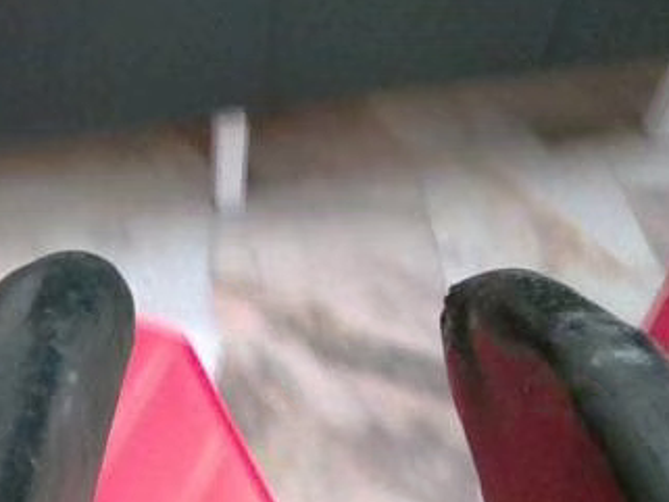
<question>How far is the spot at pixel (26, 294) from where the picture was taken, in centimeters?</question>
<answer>8</answer>
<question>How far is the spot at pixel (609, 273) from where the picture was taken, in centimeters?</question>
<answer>121</answer>
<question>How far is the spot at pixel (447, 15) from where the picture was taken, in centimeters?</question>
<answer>101</answer>
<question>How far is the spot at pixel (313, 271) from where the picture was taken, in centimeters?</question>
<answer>114</answer>
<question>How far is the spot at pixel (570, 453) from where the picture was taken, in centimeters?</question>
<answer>7</answer>
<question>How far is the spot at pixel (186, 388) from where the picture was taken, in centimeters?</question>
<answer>43</answer>
